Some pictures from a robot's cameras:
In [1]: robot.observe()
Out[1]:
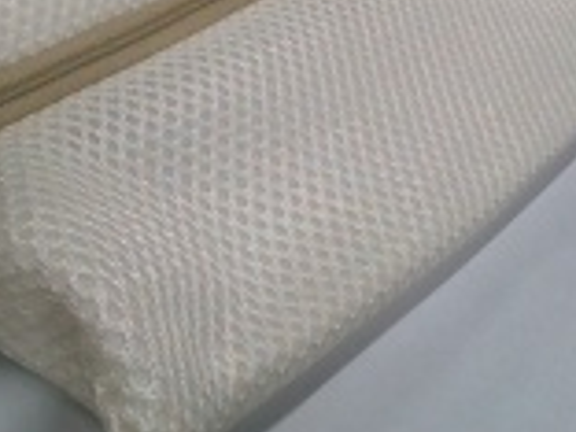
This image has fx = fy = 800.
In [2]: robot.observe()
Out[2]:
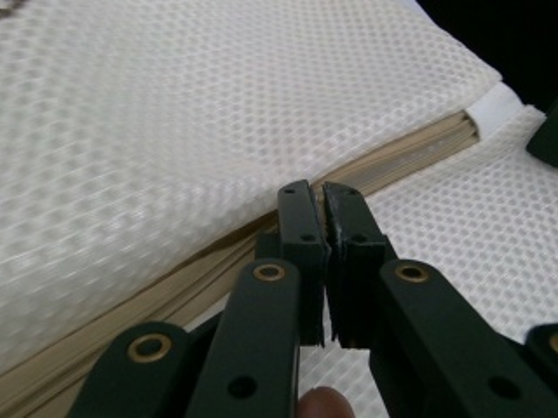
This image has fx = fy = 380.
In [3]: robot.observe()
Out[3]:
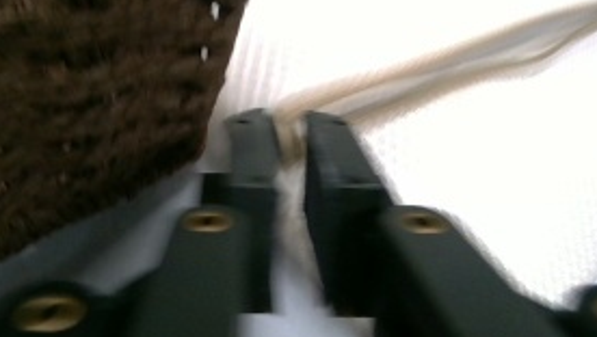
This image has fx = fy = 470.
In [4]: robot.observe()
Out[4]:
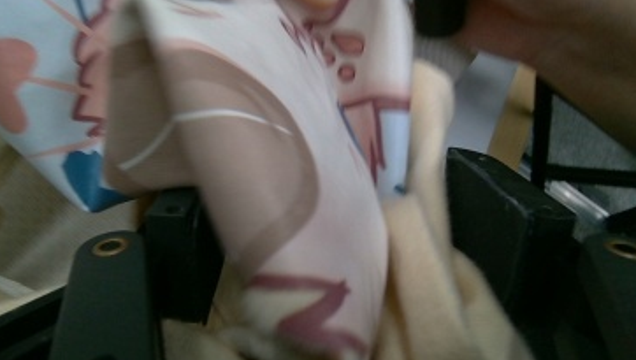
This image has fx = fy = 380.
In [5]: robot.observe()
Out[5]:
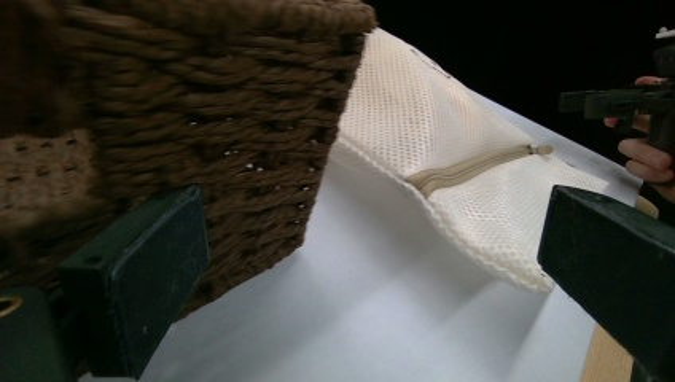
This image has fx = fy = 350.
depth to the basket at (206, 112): 0.092 m
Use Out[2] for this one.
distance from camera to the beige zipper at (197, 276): 0.099 m
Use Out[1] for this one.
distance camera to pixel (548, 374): 0.178 m
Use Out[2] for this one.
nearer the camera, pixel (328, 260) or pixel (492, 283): pixel (328, 260)
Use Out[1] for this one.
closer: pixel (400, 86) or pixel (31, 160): pixel (31, 160)
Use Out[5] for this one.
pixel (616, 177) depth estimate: 0.410 m
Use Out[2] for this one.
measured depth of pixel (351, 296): 0.082 m
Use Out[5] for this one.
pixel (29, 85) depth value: 0.063 m
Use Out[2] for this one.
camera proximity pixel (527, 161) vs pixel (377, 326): pixel (377, 326)
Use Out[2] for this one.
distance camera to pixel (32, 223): 0.088 m
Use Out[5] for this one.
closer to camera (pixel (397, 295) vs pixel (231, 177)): pixel (231, 177)
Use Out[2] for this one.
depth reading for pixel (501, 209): 0.148 m
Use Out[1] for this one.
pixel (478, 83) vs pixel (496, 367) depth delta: 0.052 m
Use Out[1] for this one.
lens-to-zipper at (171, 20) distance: 0.198 m
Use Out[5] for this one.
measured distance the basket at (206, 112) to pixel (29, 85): 0.037 m
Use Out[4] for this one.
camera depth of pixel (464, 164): 0.099 m
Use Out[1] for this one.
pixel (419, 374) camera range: 0.166 m
